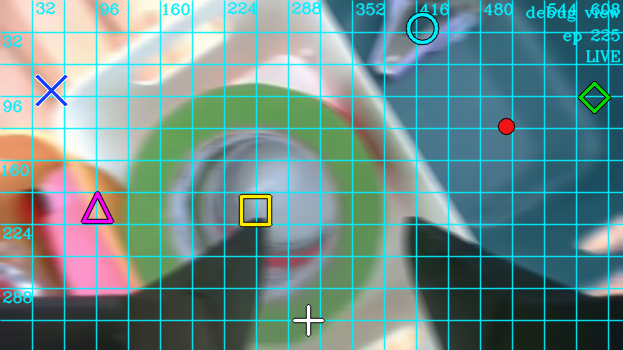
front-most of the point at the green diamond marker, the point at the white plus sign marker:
the point at the white plus sign marker
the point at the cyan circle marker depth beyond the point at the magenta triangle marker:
2.3 inches
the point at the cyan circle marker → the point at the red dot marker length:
3.3 inches
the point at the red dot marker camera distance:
8.1 inches
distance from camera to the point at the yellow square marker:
8.3 inches
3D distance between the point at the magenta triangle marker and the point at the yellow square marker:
3.6 inches
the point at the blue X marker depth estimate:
8.9 inches
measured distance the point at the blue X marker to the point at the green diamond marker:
14.6 inches
